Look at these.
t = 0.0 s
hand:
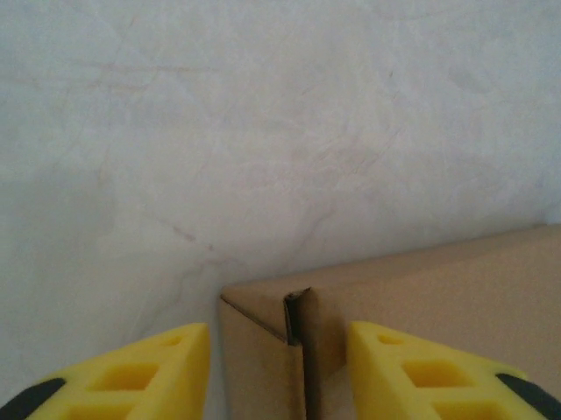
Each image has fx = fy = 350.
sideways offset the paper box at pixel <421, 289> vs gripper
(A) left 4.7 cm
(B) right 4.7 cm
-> B
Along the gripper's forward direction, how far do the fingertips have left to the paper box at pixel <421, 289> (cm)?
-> 2.1 cm.
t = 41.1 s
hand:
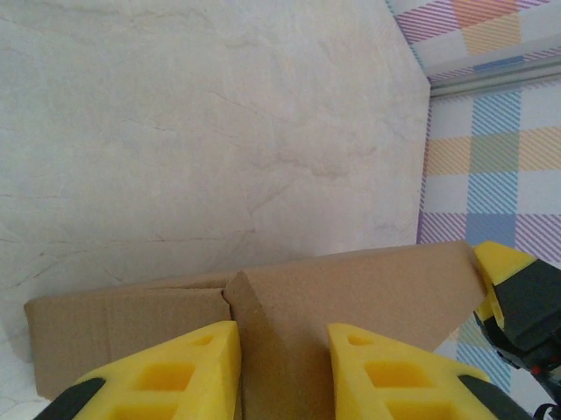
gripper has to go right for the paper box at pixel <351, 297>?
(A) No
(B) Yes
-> B
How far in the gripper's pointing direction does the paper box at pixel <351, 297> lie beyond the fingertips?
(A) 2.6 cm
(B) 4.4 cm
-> A
